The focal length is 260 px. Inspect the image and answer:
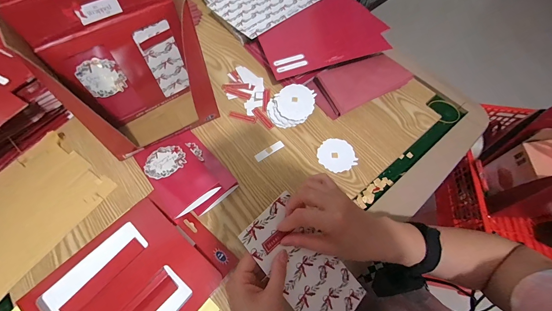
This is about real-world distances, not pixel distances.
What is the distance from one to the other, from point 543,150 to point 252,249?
0.70 metres

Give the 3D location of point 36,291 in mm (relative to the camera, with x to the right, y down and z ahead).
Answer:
(-319, 181, 351)

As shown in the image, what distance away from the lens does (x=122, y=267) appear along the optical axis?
38.1cm

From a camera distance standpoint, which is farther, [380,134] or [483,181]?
[483,181]

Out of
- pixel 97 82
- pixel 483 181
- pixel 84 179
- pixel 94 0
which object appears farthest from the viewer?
pixel 483 181

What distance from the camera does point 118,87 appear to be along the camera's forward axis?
0.43 metres

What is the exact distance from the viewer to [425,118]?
504mm

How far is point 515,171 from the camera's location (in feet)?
2.01

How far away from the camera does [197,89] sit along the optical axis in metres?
0.42

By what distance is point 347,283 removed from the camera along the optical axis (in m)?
0.33

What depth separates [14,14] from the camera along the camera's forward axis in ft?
1.00

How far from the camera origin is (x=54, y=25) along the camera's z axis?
1.089 ft

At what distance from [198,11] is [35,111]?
40.3 cm

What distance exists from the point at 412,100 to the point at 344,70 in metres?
0.16

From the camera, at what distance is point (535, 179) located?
1.844 ft

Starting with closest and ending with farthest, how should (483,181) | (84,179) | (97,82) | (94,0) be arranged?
(94,0) < (97,82) < (84,179) < (483,181)

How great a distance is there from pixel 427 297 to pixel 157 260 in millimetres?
493

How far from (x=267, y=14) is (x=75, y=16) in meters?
0.37

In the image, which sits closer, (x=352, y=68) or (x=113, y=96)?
(x=113, y=96)

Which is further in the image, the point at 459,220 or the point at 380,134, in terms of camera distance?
the point at 459,220

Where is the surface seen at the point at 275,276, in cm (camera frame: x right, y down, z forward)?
(-0.1, 13.1, 28.1)

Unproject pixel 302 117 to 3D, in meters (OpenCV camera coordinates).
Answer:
(0.051, -0.071, 0.484)

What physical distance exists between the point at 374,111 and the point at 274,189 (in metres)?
0.26
